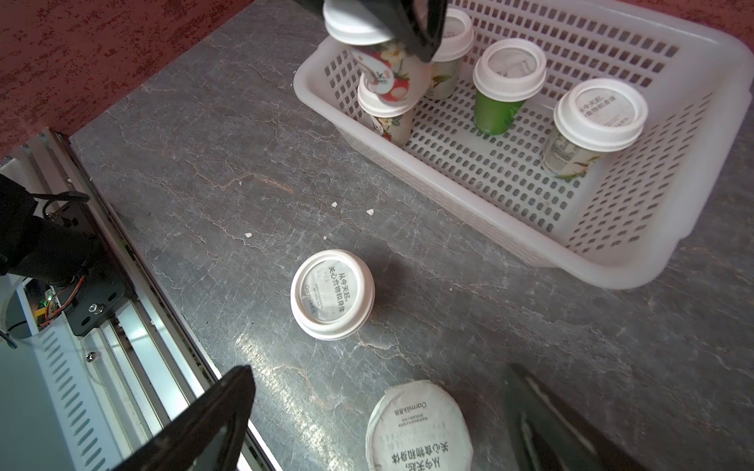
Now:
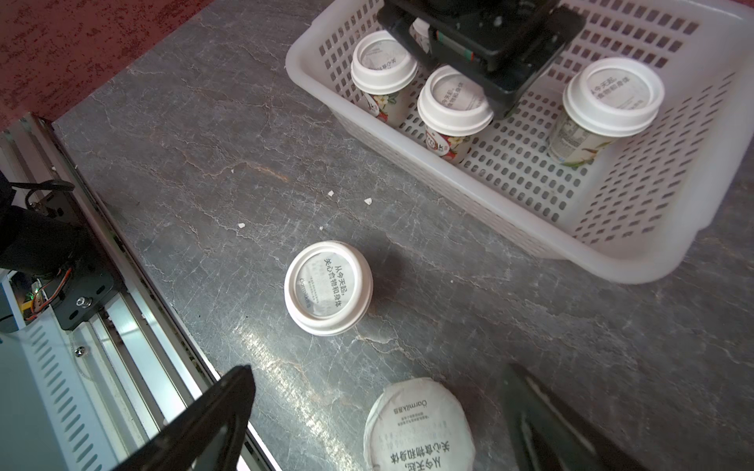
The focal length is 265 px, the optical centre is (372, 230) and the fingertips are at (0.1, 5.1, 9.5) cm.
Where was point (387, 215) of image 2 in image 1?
[388, 225]
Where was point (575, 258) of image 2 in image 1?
[567, 266]
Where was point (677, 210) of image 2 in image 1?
[660, 220]
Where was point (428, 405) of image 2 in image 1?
[427, 407]
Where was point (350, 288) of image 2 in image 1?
[353, 294]
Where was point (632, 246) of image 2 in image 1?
[619, 255]
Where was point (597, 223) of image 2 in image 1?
[589, 233]
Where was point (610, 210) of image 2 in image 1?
[601, 221]
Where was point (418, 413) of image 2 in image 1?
[418, 414]
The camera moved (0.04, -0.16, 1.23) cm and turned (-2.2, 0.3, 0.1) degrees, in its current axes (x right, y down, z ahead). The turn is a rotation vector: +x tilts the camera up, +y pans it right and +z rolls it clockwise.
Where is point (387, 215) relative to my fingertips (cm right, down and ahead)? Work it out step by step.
Match in image 1: (388, 225)
Lens distortion: small
Without the rotation = (388, 225) rotated by (2.2, -0.3, -0.1) degrees = (387, 215)
Disparity in x = 387 - 387 = 0 px, too small to triangulate
Depth ≈ 30.7 cm
Right of the camera = (x - centre x) · depth / focal length = (387 - 372) · 30.7 / 265 = 1.7 cm
Down from the camera = (y - centre y) · depth / focal length = (215 - 230) · 30.7 / 265 = -1.7 cm
Offset = (right, down, depth) - fingertips = (1.7, -1.7, 30.7) - (0.1, 5.1, 9.5) = (1.6, -6.8, 21.2) cm
Would the fingertips close on that exact spot? no
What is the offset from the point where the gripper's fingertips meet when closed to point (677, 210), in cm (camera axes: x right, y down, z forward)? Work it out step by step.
Match in image 1: (660, 220)
Lens distortion: small
Without the rotation = (660, 220) rotated by (2.2, -0.3, -0.1) degrees = (658, 209)
Disparity in x = 658 - 677 = -19 px
Pixels from centre = 658 - 372 = 286 px
Depth = (focal length · move right - pixels from centre · move ahead) / disparity = (265 · 0.04 - 286 · 1.23) / (-19) = (10.6 - 351.78) / (-19) = -341.18 / (-19) = 18.0 cm
Right of the camera = (x - centre x) · depth / focal length = (677 - 372) · 18.0 / 265 = 20.7 cm
Down from the camera = (y - centre y) · depth / focal length = (210 - 230) · 18.0 / 265 = -1.4 cm
Offset = (right, down, depth) - fingertips = (20.7, -1.4, 18.0) - (0.1, 5.1, 9.5) = (20.6, -6.5, 8.5) cm
Would the fingertips close on that exact spot? no
